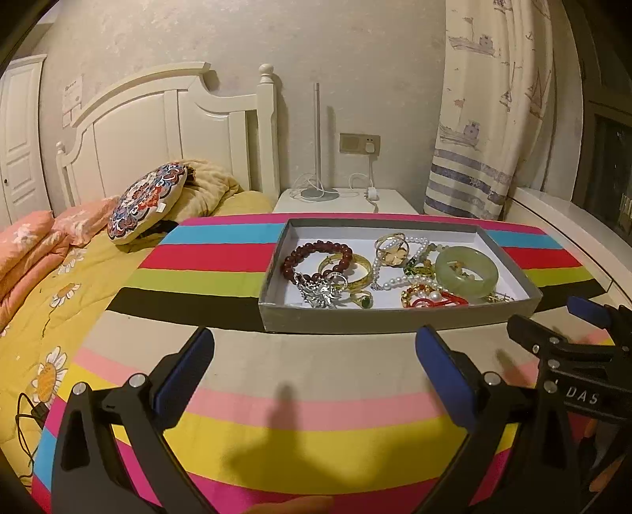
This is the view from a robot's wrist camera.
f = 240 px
Q: Depth to pixel [318, 255], please.
A: ~300 millimeters
Q: Which of pixel [332, 305] and pixel [234, 357] is at the front, depth-wise?
A: Pixel [234, 357]
Q: Seen from the camera, which is farther off, pixel [281, 131] or pixel [152, 263]?
A: Pixel [281, 131]
Q: Quick check: how far is pixel [152, 263] from pixel [234, 357]?
A: ~217 millimeters
Q: how far away is pixel [339, 115] from the camera in this shot
A: ~881 millimeters
Q: What distance is pixel [117, 317] from the camera at?
A: ~204 millimeters
Q: If you measured straight from pixel [318, 255] to pixel [117, 317] with a ruler, what would you get?
A: ~257 millimeters
